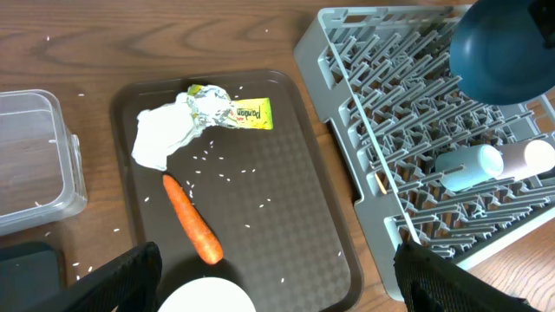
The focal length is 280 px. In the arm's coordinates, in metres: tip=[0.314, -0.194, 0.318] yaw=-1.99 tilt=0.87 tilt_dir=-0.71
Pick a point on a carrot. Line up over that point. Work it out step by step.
Carrot: pixel (203, 238)
Going straight down, the gripper lands at: (199, 261)
Error right in the image ≈ 0.000 m
Error up in the image ≈ 0.027 m
Image right, in the arm's axes = (cos(yaw), sin(yaw)) = (cos(-1.99), sin(-1.99)) = (-0.407, -0.913)
Image up, in the arm's axes = (-sin(yaw), cos(yaw)) = (0.913, -0.407)
Move = error right × image right + error up × image up = 0.000 × (-0.407, -0.913) + 0.027 × (0.913, -0.407) = (0.025, -0.011) m
Target = tip + move = (0.314, -0.194) + (0.025, -0.011) = (0.339, -0.205) m
Length of the move = √(0.025² + (-0.011)²) = 0.027 m
Lined up to begin with (within 0.02 m)? 0.027 ≥ 0.02, so no
